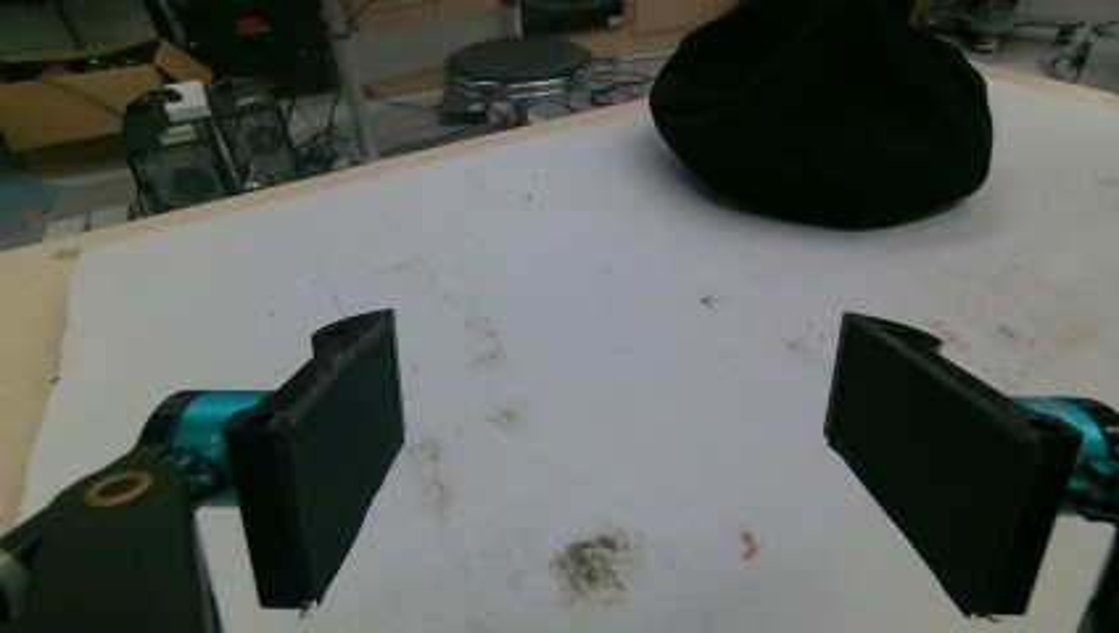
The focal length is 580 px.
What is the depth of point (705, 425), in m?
0.244
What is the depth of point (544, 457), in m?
0.233
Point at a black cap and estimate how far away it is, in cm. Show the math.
Pixel: (824, 112)
Endpoints: (653, 114), (991, 114)
Span in the image = 991 - 653 = 338 px
True span ~ 21.8 cm
Depth = focal length * true span / span in the image = 580 * 21.8 / 338 = 37.4 cm
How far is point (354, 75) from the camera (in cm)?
164.6
